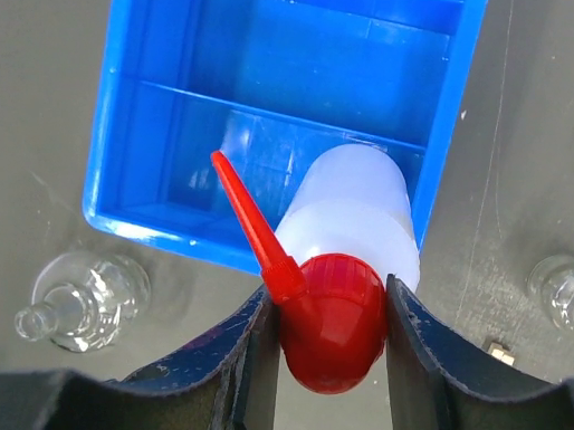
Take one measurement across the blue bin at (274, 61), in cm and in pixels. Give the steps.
True size ≈ 19.5 cm
Edge pixels: (102, 74), (452, 126)
Size in the image = √((452 − 102)² + (126 − 74)²) = 354 px
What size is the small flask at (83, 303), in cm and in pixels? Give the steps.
True size ≈ 7.2 cm
Edge pixels: (72, 351), (95, 253)
Size in the image = √((95 − 72)² + (351 − 253)²) = 101 px
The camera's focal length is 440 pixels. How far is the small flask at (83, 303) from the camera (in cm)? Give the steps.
Distance from the camera = focal length × true size ÷ size in the image = 440 × 7.2 ÷ 101 = 31.4 cm
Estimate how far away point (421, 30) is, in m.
0.298
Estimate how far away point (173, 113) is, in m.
0.313
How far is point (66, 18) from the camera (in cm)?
33.0
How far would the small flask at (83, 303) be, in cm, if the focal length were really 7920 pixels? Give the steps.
Distance from the camera = focal length × true size ÷ size in the image = 7920 × 7.2 ÷ 101 = 564.6 cm
